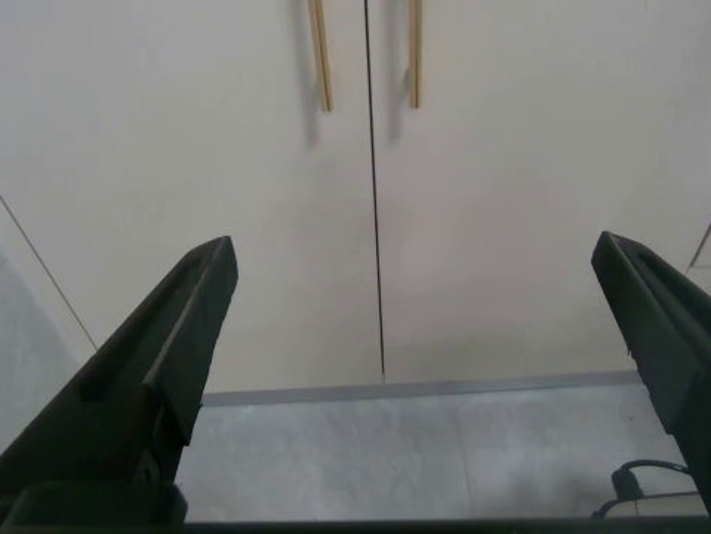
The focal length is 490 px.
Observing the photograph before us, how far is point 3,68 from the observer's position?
429 mm

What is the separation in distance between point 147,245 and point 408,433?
514 millimetres

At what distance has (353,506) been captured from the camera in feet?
2.40

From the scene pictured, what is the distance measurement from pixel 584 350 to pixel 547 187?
316 mm

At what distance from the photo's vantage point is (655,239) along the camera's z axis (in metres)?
0.58

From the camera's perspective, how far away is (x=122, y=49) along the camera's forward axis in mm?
421

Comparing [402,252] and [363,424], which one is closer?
[402,252]

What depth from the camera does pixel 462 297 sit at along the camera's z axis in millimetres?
637

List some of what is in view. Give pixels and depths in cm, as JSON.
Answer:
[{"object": "grey floor", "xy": [399, 460], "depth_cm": 78.2}]

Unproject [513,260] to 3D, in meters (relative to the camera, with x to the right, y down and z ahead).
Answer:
(0.197, -0.009, 0.596)

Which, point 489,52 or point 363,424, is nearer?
point 489,52

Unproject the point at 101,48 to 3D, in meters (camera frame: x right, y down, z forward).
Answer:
(-0.215, -0.185, 0.419)

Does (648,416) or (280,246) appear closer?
(280,246)

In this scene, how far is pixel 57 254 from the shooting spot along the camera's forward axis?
1.843 ft

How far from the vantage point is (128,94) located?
1.466ft

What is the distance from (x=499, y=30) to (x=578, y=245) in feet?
0.93

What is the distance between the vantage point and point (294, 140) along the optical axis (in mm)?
483

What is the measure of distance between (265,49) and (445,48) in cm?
15.8
